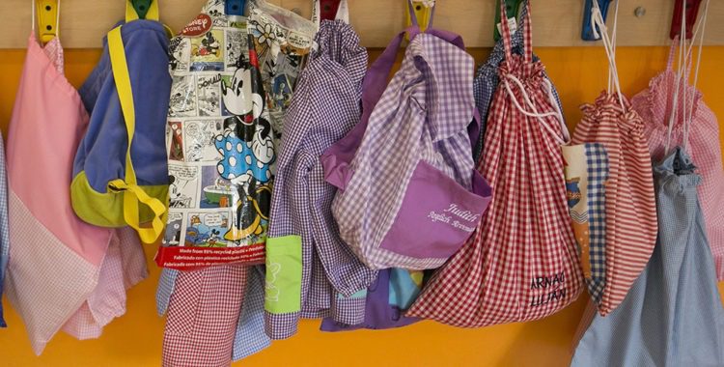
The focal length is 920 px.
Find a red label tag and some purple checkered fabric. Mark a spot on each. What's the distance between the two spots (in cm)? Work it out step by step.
Red label tag: pixel (208, 256), depth ≈ 118.5 cm
Purple checkered fabric: pixel (310, 185), depth ≈ 119.0 cm
Gap in the image plane ≈ 15.9 cm
Depth gap = 119.0 − 118.5 = 0.5 cm
Total distance = √(gap in the image plane² + depth gap²) = √(15.9² + 0.5²) = 15.9 cm
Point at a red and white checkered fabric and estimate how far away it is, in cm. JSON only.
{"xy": [623, 191], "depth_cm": 123.7}
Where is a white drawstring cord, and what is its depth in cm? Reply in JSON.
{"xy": [535, 109], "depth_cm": 121.9}
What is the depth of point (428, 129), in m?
1.192
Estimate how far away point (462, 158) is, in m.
1.207
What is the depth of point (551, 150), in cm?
122.7
